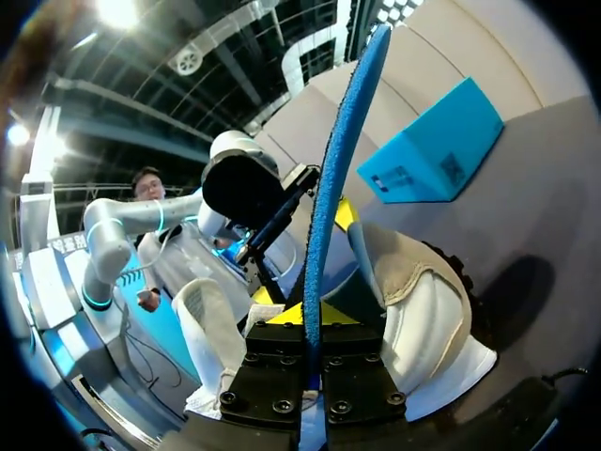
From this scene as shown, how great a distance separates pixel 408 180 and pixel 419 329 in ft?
1.169

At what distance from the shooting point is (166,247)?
75.9cm

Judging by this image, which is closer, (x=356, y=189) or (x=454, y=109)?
(x=454, y=109)

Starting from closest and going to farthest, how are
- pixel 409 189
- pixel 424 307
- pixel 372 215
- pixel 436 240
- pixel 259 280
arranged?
pixel 424 307 < pixel 259 280 < pixel 436 240 < pixel 409 189 < pixel 372 215

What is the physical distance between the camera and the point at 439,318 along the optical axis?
7.0 centimetres

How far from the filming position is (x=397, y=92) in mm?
1627

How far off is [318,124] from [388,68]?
1.111 meters

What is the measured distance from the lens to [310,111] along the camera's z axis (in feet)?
5.352

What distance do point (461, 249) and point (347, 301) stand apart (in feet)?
0.507

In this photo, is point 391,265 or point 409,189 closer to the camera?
point 391,265

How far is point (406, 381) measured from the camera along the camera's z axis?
0.065m

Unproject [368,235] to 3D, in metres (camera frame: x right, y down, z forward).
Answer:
(0.029, 0.002, 0.102)

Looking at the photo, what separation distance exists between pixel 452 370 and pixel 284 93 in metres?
6.659

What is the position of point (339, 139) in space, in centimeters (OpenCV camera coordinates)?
(0.9, -3.2, 6.3)

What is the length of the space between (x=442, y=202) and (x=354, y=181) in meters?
1.516

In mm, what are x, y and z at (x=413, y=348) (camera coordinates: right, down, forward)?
(44, 51, 67)

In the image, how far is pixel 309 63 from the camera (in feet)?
14.065

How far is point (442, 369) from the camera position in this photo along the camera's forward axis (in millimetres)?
67

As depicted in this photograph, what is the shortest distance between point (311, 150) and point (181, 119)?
13.518 ft

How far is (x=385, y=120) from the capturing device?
1.600 metres

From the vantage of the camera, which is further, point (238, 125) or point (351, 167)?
point (238, 125)

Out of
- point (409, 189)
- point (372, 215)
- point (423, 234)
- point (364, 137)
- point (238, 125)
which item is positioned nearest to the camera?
point (423, 234)

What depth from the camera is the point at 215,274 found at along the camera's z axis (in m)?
0.868
